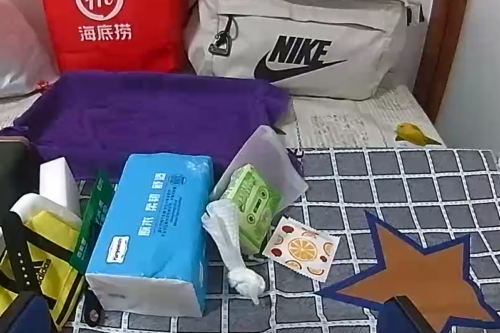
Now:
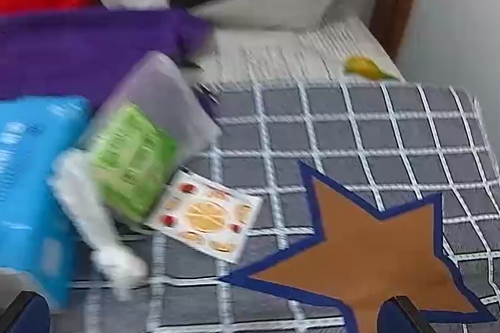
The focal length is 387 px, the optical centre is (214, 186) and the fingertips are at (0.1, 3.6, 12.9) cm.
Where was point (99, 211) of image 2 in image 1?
[235, 243]
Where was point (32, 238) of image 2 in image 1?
[194, 260]
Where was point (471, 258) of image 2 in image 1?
[490, 282]
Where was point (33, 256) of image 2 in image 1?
[194, 273]
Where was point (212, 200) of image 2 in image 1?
[306, 238]
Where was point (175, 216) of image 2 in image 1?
[281, 249]
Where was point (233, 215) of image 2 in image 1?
[321, 249]
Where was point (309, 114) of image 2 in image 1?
[371, 174]
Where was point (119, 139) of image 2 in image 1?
[243, 191]
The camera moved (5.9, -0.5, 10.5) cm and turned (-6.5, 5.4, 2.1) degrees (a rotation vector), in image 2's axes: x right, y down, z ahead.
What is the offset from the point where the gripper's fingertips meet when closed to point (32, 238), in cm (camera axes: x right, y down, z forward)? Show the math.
Match in image 1: (194, 260)
Lens distortion: too large to triangulate
Depth ≈ 19.9 cm
Right of the camera ≈ -10.3 cm
Down from the camera ≈ 2.9 cm
Offset = (right, down, depth) - fingertips = (-10.3, 2.9, 19.9) - (0.1, 3.6, 12.9) = (-10.4, -0.7, 7.0) cm
Between the fingers? no
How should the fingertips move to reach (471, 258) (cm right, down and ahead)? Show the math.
Match in image 1: (490, 282)
Lens distortion: too large to triangulate
Depth ≈ 26.0 cm
Right of the camera ≈ 20.9 cm
Down from the camera ≈ 5.9 cm
Offset = (right, down, depth) - fingertips = (20.9, 5.9, 26.0) - (0.1, 3.6, 12.9) = (20.8, 2.3, 13.1) cm
Between the fingers? no
